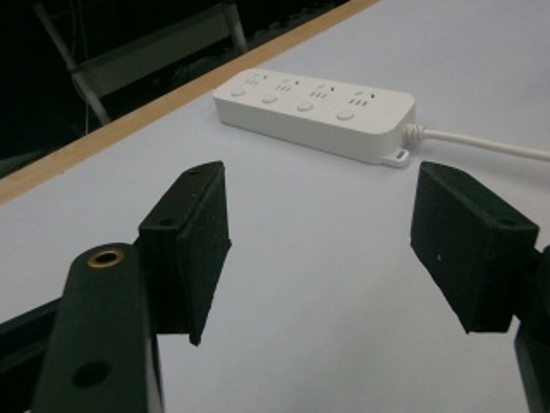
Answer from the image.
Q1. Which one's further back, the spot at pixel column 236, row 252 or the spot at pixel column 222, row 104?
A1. The spot at pixel column 222, row 104

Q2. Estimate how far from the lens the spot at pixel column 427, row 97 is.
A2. 36.4 cm

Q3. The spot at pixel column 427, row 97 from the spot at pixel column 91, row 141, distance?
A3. 39.4 cm

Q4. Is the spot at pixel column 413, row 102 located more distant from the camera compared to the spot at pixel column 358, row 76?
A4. No

